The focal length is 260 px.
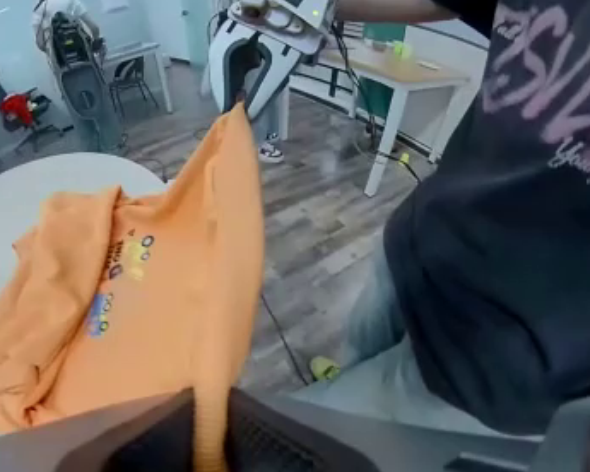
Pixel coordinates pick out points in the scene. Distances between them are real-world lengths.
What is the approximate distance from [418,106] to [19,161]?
158.64 inches

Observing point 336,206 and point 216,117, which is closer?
point 336,206

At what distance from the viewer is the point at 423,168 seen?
210.8 centimetres

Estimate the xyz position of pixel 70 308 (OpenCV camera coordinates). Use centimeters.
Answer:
(-24.0, 7.9, 20.3)

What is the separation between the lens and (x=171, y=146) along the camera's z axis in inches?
78.47

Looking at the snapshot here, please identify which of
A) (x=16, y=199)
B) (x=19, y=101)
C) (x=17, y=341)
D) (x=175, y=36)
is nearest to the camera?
(x=17, y=341)

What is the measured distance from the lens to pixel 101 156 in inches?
19.13

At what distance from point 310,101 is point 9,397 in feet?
10.473

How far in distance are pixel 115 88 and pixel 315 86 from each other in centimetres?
230.7

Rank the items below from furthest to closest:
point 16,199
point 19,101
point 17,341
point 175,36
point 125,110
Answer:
point 175,36, point 125,110, point 19,101, point 16,199, point 17,341

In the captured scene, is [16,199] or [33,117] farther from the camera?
[33,117]

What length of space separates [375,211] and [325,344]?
0.923 metres

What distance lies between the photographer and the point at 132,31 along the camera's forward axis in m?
2.360

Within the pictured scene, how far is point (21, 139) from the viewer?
190.0cm

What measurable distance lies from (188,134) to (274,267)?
1.635 metres

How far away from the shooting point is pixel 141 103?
2673mm

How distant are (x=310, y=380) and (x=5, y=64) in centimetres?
406.1

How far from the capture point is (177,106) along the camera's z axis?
102.42 inches

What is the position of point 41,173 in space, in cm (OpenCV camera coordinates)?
(-60.4, -18.2, 43.2)

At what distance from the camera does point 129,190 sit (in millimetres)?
401

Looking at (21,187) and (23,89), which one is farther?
(23,89)

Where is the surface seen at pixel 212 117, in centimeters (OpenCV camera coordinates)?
(-75.8, -122.3, 242.0)

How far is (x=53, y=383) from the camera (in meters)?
0.164
